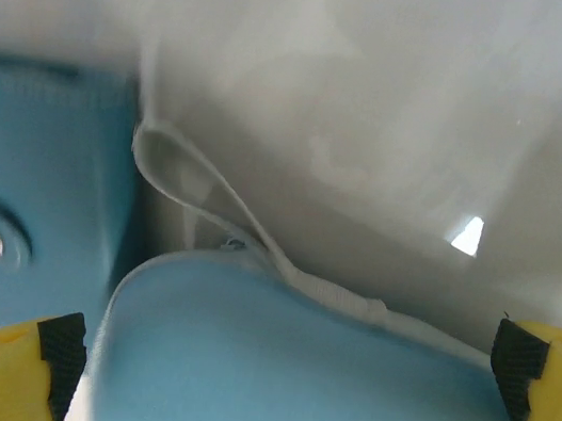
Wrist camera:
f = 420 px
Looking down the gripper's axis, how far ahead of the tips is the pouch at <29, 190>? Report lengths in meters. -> 0.032
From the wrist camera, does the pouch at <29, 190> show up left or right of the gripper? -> left
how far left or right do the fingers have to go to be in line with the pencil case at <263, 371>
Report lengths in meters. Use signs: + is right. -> -0.005
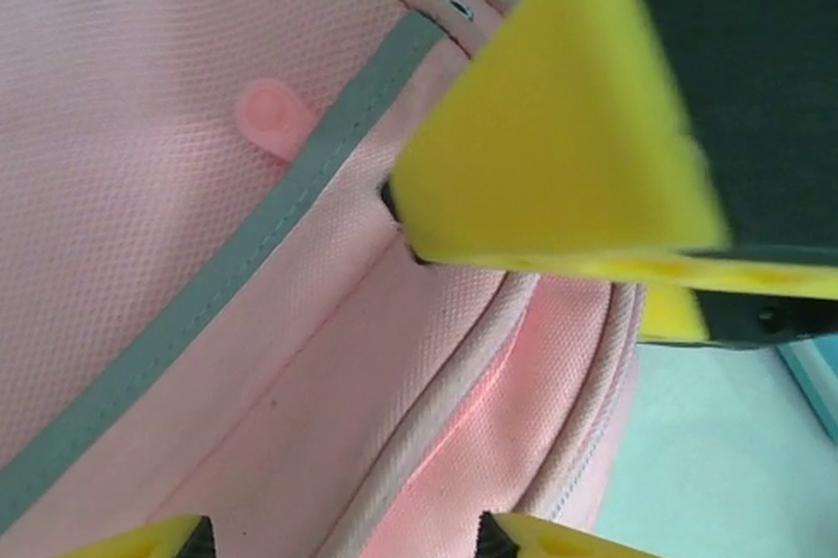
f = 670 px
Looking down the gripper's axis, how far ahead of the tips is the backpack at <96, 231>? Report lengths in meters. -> 0.083
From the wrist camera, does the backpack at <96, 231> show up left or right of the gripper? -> left
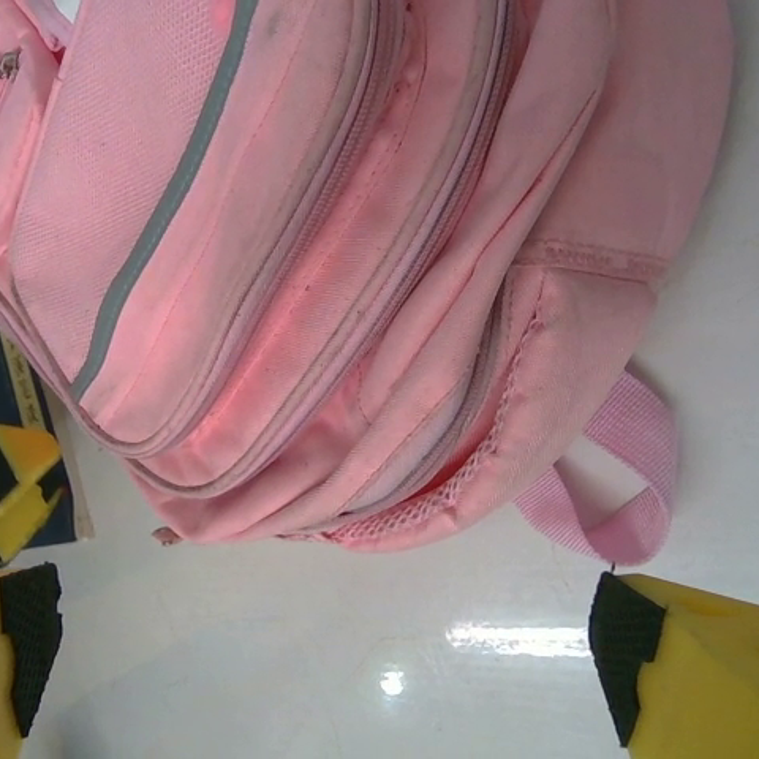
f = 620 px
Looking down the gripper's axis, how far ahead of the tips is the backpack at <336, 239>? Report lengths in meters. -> 0.122
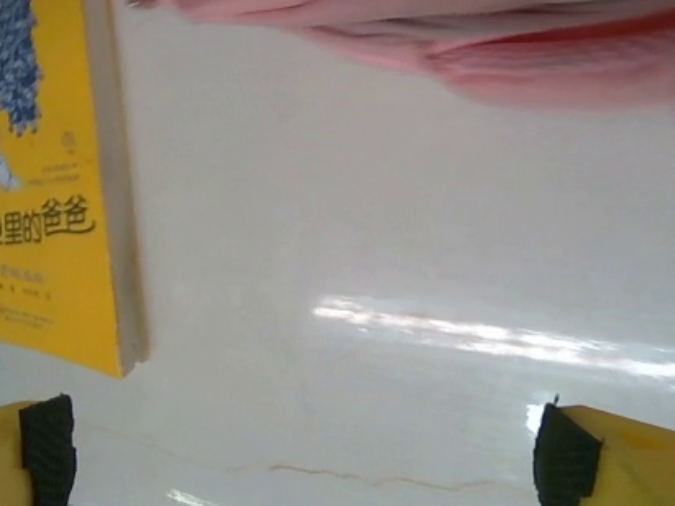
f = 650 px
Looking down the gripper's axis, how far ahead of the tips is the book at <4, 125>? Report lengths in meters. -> 0.199
